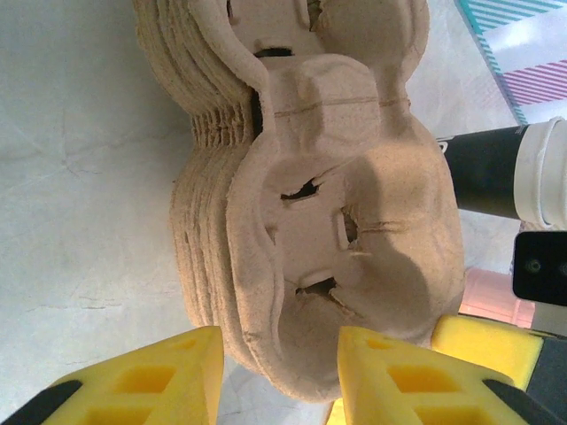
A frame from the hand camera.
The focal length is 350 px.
Q1. What's the z-distance of pixel (149,132) from the camera?
A1. Approximately 17.8 cm.

Q2. Would you say pixel (170,372) is behind pixel (443,191), depth-wise, from the camera's view?
A2. No.

Q3. What's the camera's distance to pixel (94,38)?
A3. Approximately 15.8 cm.

Q4. How far are pixel (170,372) and pixel (181,226) from each other?
A4. Approximately 8.2 cm.

Q5. Is pixel (32,100) in excess of 31 cm from the lens?
A5. No.

Q6. Distance of pixel (181,226) from the lens?
A6. Approximately 14.4 cm.

Q7. Range to pixel (377,12)?
A7. Approximately 15.3 cm.

Q8. Estimate the distance that separates pixel (377,12) and pixel (94,38).
A8. Approximately 12.9 cm.

